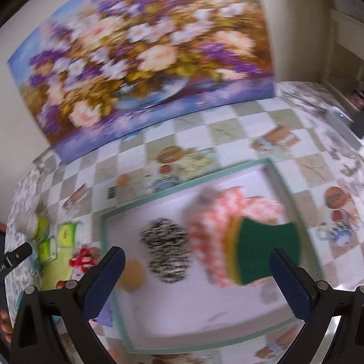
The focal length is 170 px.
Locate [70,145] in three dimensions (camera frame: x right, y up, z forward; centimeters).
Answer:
(-30.2, 10.4, 38.5)

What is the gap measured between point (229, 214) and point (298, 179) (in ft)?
0.493

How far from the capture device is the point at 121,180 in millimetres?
330

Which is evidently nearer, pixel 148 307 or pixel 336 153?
pixel 148 307

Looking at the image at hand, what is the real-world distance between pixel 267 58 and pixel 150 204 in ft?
1.266

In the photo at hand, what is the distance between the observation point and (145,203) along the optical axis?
0.268 m

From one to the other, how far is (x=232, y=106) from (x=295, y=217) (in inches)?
10.60

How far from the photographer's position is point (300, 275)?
61 mm

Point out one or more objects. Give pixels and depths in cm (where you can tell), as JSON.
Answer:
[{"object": "zebra-striped ball", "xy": [168, 249], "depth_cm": 20.8}, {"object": "white tray", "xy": [273, 168], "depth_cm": 23.3}, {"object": "checked tablecloth", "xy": [220, 126], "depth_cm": 32.6}, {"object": "large floral painting", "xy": [142, 61], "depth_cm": 27.8}, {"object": "pink checked cloth", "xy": [231, 213], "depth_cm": 19.1}, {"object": "white box", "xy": [343, 123]}]

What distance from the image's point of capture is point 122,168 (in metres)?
0.344

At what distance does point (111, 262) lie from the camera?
0.084m

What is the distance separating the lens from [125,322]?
197 mm

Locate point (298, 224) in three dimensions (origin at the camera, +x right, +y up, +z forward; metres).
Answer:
(0.158, -0.056, 0.190)

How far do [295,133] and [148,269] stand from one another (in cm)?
36.0

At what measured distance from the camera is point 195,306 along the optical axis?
0.625 feet

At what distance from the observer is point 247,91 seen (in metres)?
0.330

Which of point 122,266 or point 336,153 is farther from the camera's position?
point 336,153
